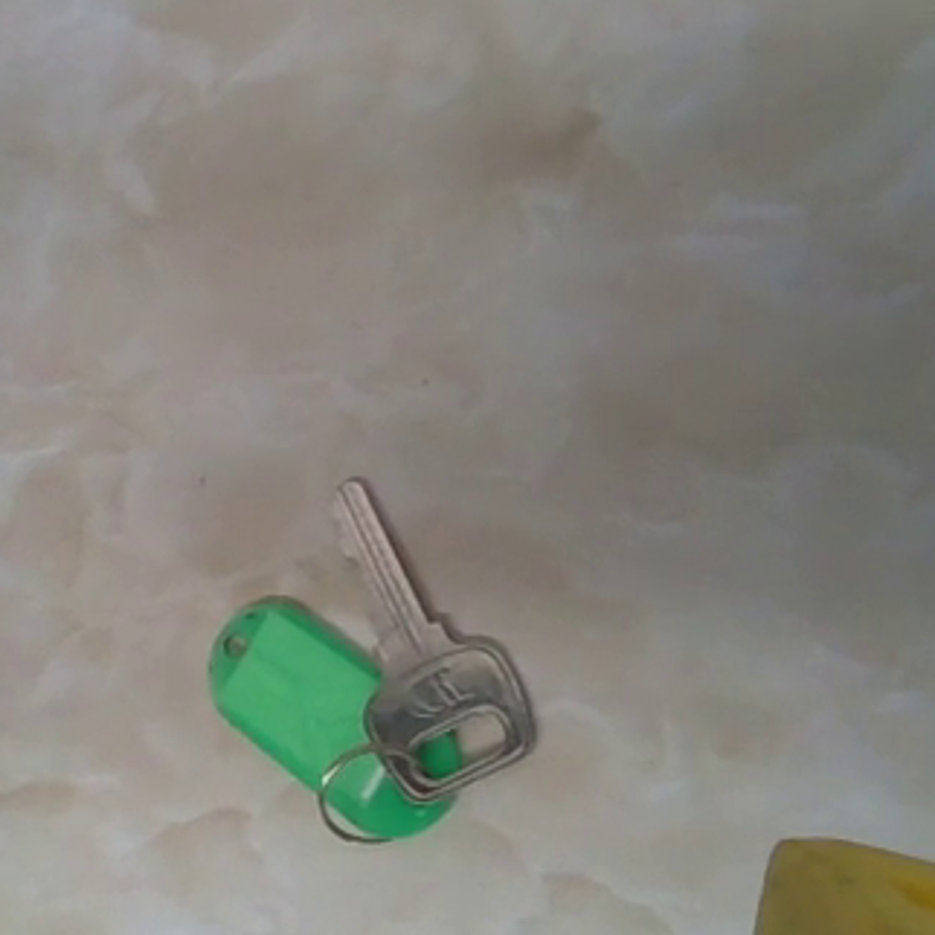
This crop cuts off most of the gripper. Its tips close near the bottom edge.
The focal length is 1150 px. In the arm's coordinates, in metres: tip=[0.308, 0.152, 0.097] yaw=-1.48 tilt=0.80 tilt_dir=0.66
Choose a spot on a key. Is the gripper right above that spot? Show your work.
Key: pixel (480, 689)
Where the gripper would land: (590, 806)
Error right in the picture ~ -0.016 m
Error up in the picture ~ 0.016 m
Picture right, in the arm's axes = (cos(yaw), sin(yaw)) = (cos(-1.48), sin(-1.48)) = (0.091, -0.996)
Picture up, in the arm's axes = (-sin(yaw), cos(yaw)) = (0.996, 0.091)
Move = error right * picture right + error up * picture up = -0.016 * (0.091, -0.996) + 0.016 * (0.996, 0.091) = (0.014, 0.017) m
New position = tip + move = (0.308, 0.152) + (0.014, 0.017) = (0.322, 0.169) m
Length of the move = sqrt(0.014**2 + 0.017**2) = 0.022 m
Lined up (within 0.02 m)? 0.022 >= 0.02, so no
